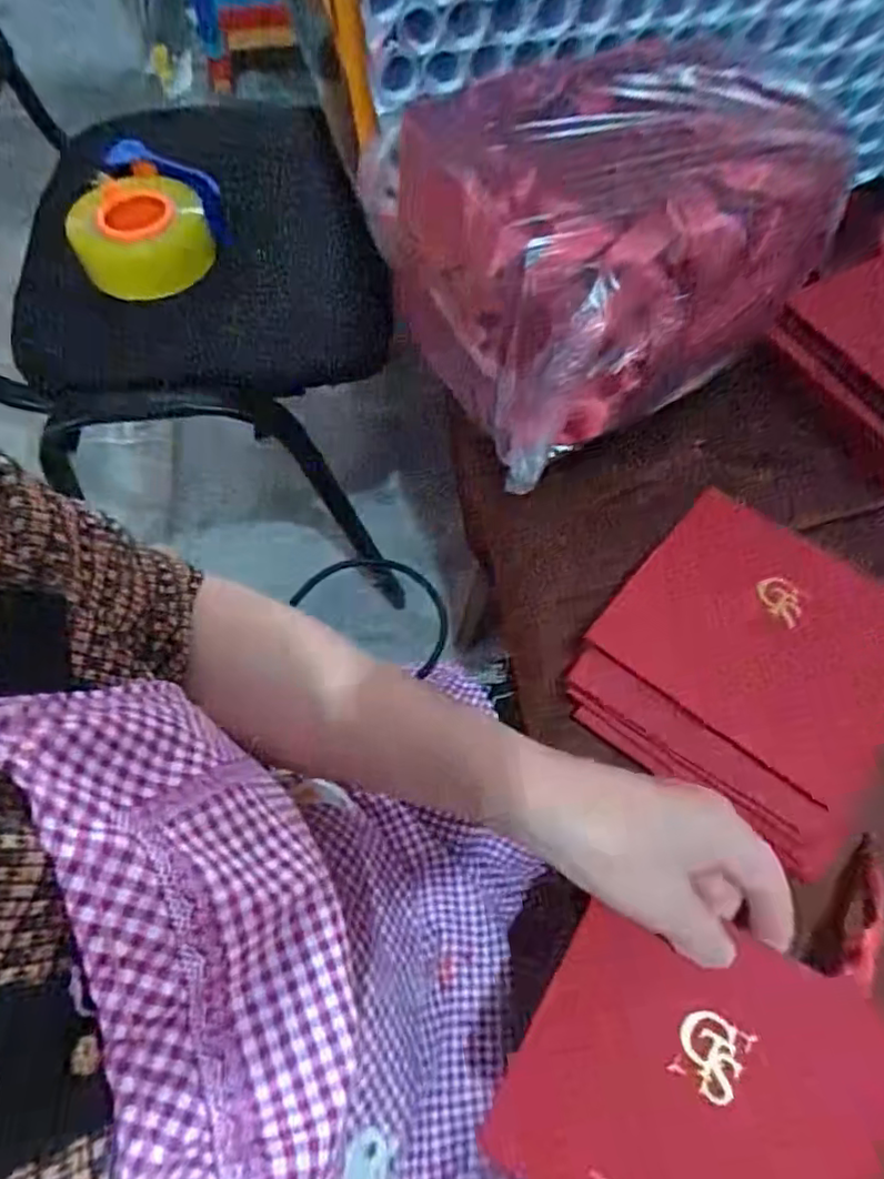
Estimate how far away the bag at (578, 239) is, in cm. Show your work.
Edges: (412, 341), (811, 92)
Real size ≈ 30.0 cm
Size in the image = √((811 - 412)² + (341 - 92)²) = 470 px
Focal length ≈ 660 px
Distance = focal length × real size / size in the image = 660 × 30.0 / 470 = 42.1 cm
